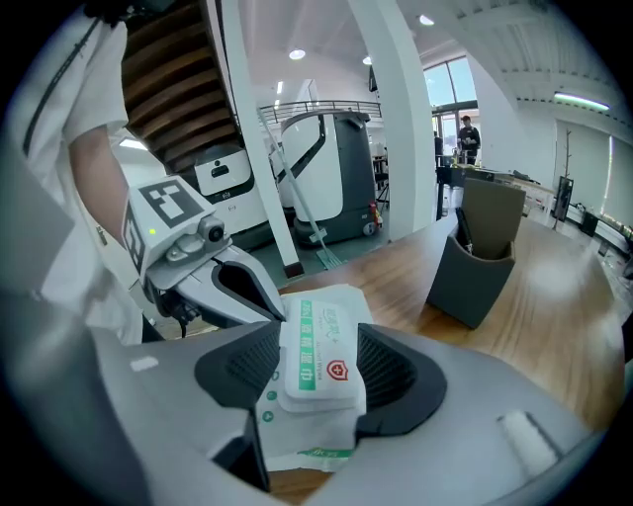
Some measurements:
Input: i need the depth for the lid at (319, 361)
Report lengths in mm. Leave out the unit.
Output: 110
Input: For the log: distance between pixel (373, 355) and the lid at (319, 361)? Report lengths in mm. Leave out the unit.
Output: 59
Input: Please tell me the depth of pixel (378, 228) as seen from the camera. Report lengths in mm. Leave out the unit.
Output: 1290
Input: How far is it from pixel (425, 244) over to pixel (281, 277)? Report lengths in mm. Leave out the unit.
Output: 910
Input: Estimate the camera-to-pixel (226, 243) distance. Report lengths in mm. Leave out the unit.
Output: 158
